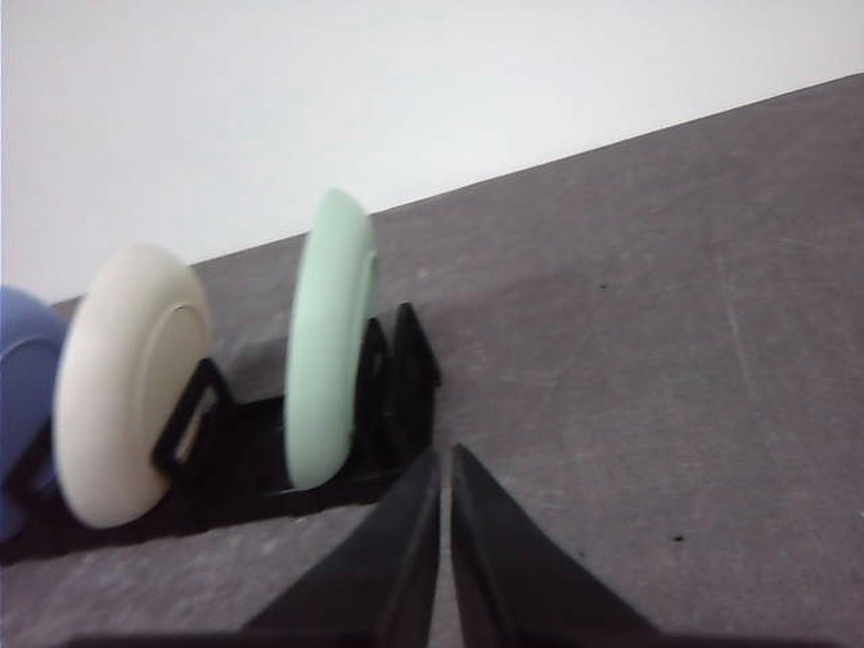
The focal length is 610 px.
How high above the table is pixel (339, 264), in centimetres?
approx. 16.8 centimeters
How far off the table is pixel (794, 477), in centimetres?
approx. 0.0 centimeters
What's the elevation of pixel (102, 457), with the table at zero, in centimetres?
approx. 10.6 centimeters
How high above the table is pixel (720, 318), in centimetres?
approx. 0.0 centimeters
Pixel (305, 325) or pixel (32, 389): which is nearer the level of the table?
pixel (32, 389)
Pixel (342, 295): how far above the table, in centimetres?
approx. 15.7 centimeters
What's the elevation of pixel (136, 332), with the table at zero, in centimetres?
approx. 15.2 centimeters
